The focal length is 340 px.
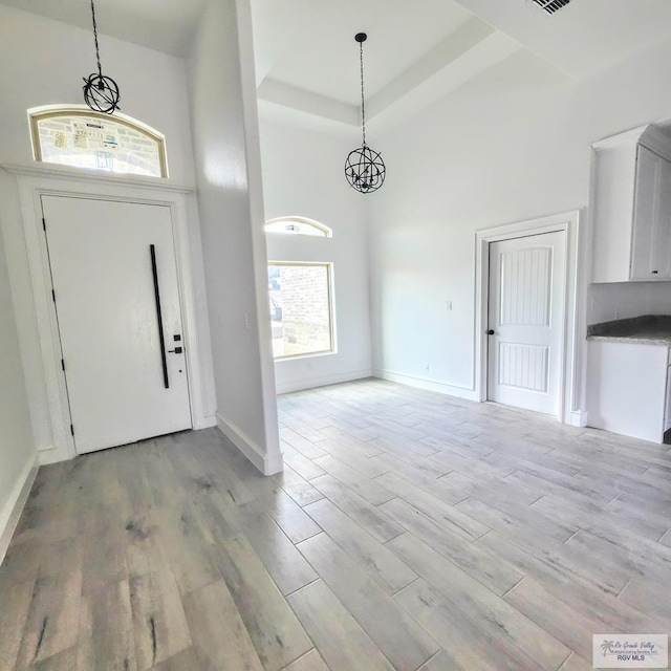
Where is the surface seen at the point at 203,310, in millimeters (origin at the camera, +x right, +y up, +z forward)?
(-1467, 275, 3844)

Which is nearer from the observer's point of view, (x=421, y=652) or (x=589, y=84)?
(x=421, y=652)

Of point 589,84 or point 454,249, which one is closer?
point 589,84

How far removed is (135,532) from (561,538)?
101 inches

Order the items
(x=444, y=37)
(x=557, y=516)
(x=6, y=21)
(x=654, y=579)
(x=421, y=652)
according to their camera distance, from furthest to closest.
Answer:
(x=444, y=37) → (x=6, y=21) → (x=557, y=516) → (x=654, y=579) → (x=421, y=652)

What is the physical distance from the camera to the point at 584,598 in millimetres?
1591

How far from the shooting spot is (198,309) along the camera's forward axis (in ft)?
12.5

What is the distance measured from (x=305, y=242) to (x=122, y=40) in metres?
2.97

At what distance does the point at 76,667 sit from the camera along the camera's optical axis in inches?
53.2

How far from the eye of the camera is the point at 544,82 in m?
3.55

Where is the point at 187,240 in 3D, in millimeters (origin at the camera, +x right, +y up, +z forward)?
(-1587, 1015, 3688)

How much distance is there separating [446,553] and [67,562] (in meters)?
2.11

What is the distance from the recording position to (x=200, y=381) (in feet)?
12.6

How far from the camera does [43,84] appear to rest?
3021 millimetres

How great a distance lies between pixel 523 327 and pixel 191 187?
406 centimetres

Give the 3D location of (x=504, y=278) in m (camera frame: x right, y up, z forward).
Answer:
(2.08, 0.70, 4.24)

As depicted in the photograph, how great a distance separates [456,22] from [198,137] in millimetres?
2910

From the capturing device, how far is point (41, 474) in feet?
9.70

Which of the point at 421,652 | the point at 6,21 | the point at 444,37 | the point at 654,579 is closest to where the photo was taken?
the point at 421,652

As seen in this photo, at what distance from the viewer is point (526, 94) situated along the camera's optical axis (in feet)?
12.1

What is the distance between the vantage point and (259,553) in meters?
1.95

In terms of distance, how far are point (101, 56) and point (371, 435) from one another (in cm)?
449
